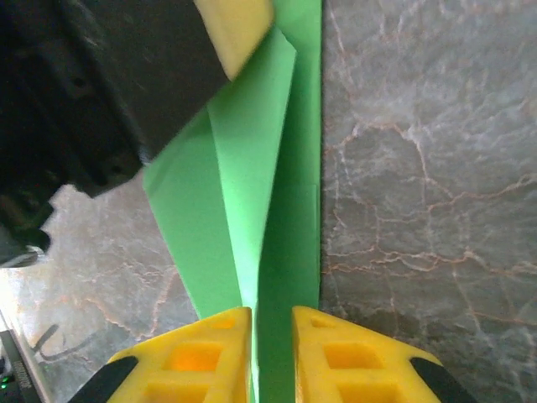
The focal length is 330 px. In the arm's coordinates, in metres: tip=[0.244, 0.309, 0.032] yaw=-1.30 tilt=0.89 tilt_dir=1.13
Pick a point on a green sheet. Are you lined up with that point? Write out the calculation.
Green sheet: pixel (232, 188)
Going straight down, the gripper lands at: (308, 311)
Gap right in the image: about -0.032 m
Gap up in the image: about 0.041 m
Image right, in the arm's axes = (cos(yaw), sin(yaw)) = (cos(-1.30), sin(-1.30)) = (0.267, -0.964)
Image up, in the arm's axes = (-sin(yaw), cos(yaw)) = (0.964, 0.267)
Move = gap right * image right + gap up * image up = -0.032 * (0.267, -0.964) + 0.041 * (0.964, 0.267) = (0.031, 0.042) m
Goal = tip + move = (0.244, 0.309) + (0.031, 0.042) = (0.275, 0.351) m
Length of the move = sqrt(0.031^2 + 0.042^2) = 0.052 m
Lined up (within 0.02 m)? 0.052 >= 0.02, so no
